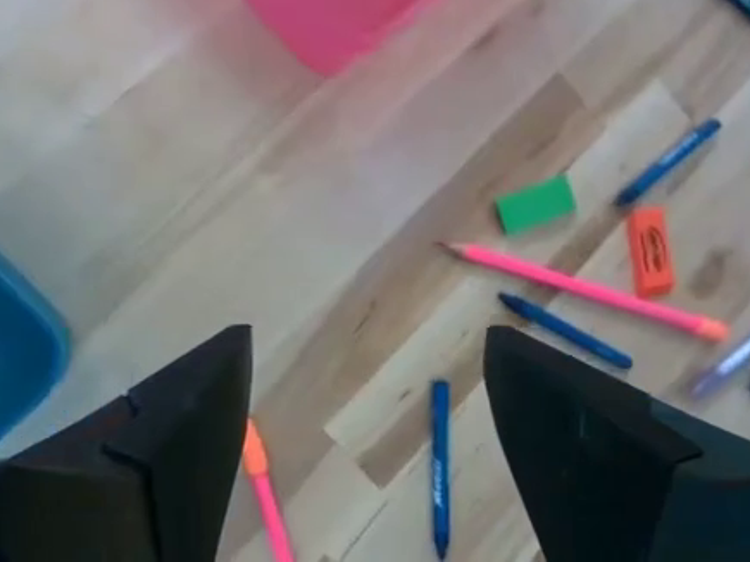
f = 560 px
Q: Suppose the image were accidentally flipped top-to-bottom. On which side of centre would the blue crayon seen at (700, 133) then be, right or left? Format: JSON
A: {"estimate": "right"}
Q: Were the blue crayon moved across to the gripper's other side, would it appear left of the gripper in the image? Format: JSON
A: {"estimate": "yes"}
